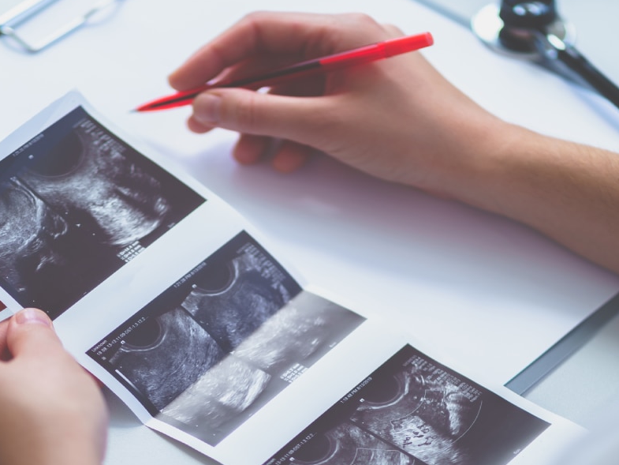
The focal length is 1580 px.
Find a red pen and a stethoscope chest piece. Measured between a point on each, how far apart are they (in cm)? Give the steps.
Red pen: pixel (303, 69), depth ≈ 69.0 cm
Stethoscope chest piece: pixel (521, 23), depth ≈ 74.3 cm
Offset across the image ≈ 10.8 cm
Depth offset = 74.3 − 69.0 = 5.3 cm
Straight-line distance = √(offset across the image² + depth offset²) = √(10.8² + 5.3²) = 12.0 cm
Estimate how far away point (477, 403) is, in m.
0.607
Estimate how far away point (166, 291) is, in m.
0.625
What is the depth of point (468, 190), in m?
0.674
